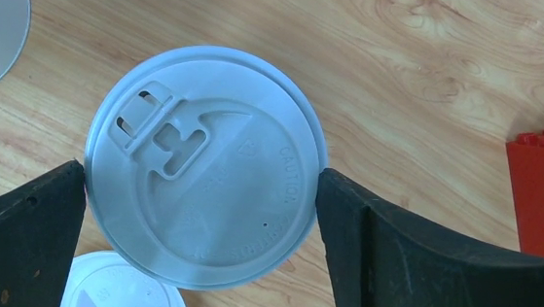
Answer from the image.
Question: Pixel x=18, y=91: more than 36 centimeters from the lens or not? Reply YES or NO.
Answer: NO.

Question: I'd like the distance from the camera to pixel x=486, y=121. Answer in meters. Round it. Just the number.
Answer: 0.27

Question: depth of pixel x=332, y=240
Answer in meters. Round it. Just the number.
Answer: 0.13

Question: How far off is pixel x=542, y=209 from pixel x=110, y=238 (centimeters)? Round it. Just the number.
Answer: 24

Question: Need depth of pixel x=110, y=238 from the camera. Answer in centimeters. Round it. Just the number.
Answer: 14

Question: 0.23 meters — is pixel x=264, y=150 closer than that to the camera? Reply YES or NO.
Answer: YES.

